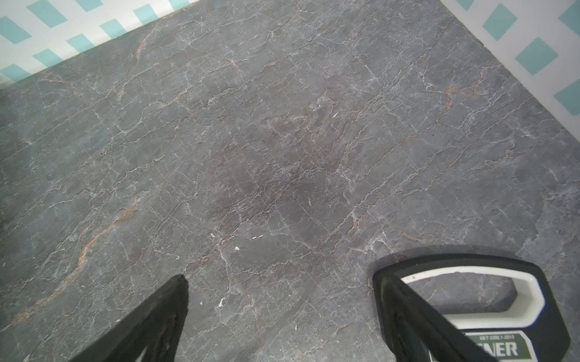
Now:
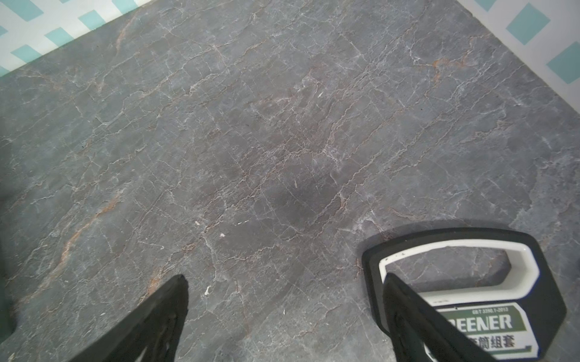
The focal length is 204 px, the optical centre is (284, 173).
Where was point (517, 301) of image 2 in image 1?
[522, 330]
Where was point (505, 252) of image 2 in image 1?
[511, 280]
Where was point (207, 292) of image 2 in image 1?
[220, 304]
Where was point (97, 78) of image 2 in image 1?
[116, 86]
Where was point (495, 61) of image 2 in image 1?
[505, 92]
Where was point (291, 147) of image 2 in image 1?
[306, 166]
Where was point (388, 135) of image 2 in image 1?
[400, 159]
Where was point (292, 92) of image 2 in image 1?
[308, 111]
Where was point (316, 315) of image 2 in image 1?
[327, 332]
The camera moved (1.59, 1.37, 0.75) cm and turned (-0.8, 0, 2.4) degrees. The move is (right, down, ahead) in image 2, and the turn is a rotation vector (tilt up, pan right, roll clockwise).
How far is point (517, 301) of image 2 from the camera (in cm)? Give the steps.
Match in image 1: (522, 330)
Lens distortion: small, but non-square pixels can throw off triangulation
Depth by eye: about 14.3 cm
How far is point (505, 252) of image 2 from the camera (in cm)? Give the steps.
Match in image 1: (511, 280)
Lens distortion: small, but non-square pixels can throw off triangulation
Depth by eye: about 16.4 cm
